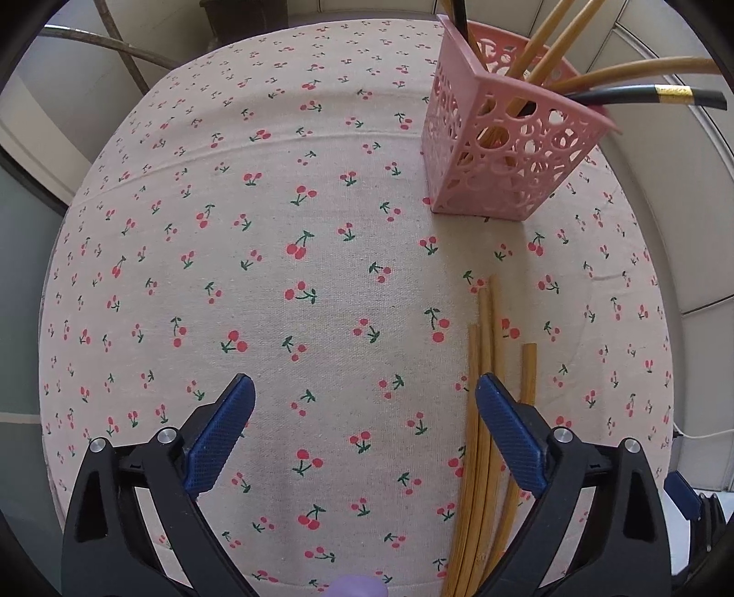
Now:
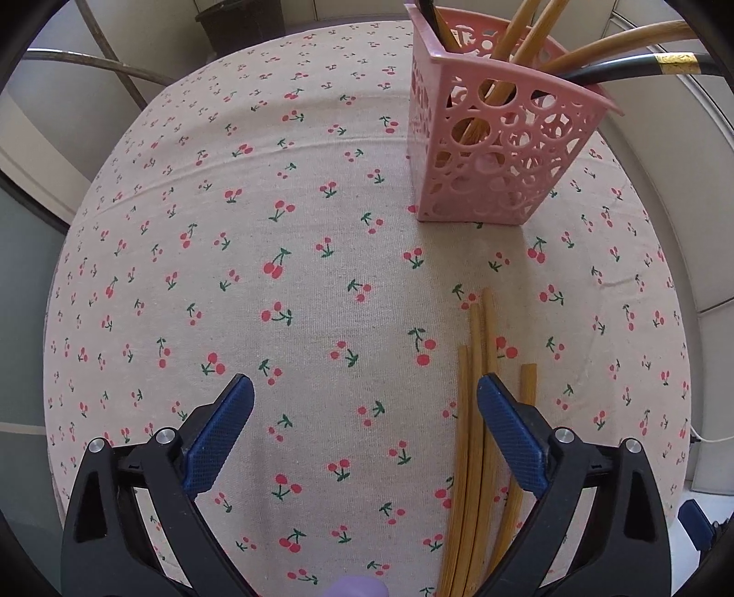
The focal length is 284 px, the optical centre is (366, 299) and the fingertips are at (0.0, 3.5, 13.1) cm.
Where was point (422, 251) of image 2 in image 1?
[436, 239]
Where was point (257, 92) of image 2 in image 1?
[273, 80]
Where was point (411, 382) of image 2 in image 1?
[427, 357]
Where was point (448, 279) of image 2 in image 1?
[459, 266]
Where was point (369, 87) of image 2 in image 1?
[384, 84]
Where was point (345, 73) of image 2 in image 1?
[360, 68]
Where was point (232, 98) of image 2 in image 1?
[247, 84]
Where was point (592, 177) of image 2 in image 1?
[586, 181]
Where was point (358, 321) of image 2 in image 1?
[379, 301]
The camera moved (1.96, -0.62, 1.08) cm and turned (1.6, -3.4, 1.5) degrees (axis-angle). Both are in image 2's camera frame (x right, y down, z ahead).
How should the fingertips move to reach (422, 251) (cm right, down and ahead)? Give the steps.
Same point in image 1: (436, 239)
Lens distortion: small
Without the rotation = (436, 239) rotated by (-1.6, 3.4, -1.5) degrees = (452, 244)
Parallax in x = 452 − 422 = 30 px
Pixels from centre = 452 − 366 = 86 px
Depth = (focal length × move right − pixels from centre × move ahead) ÷ parallax = (284 × 1.96 − 86 × 1.08) ÷ 30 = (556.64 − 92.88) ÷ 30 = 463.76 ÷ 30 = 15.5 cm
Right of the camera = (x − centre x) × depth ÷ focal length = (422 − 366) × 15.5 ÷ 284 = 3.1 cm
Down from the camera = (y − centre y) × depth ÷ focal length = (251 − 299) × 15.5 ÷ 284 = -2.6 cm
Offset = (right, down, depth) − fingertips = (3.1, -2.6, 15.5) − (0.0, 3.5, 13.1) = (3.1, -6.1, 2.4) cm
Would closing now pinch that exact spot? no
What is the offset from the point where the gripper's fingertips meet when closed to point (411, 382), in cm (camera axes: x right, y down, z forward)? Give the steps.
Same point in image 1: (427, 357)
Lens distortion: small
Without the rotation = (427, 357) rotated by (-1.6, 3.4, -1.5) degrees = (447, 364)
Parallax in x = 447 − 411 = 36 px
Pixels from centre = 447 − 366 = 81 px
Depth = (focal length × move right − pixels from centre × move ahead) ÷ parallax = (284 × 1.96 − 81 × 1.08) ÷ 36 = (556.64 − 87.48) ÷ 36 = 469.16 ÷ 36 = 13.0 cm
Right of the camera = (x − centre x) × depth ÷ focal length = (411 − 366) × 13.0 ÷ 284 = 2.1 cm
Down from the camera = (y − centre y) × depth ÷ focal length = (382 − 299) × 13.0 ÷ 284 = 3.8 cm
Offset = (right, down, depth) − fingertips = (2.1, 3.8, 13.0) − (0.0, 3.5, 13.1) = (2.1, 0.3, -0.1) cm
Would closing now pinch that exact spot? maybe
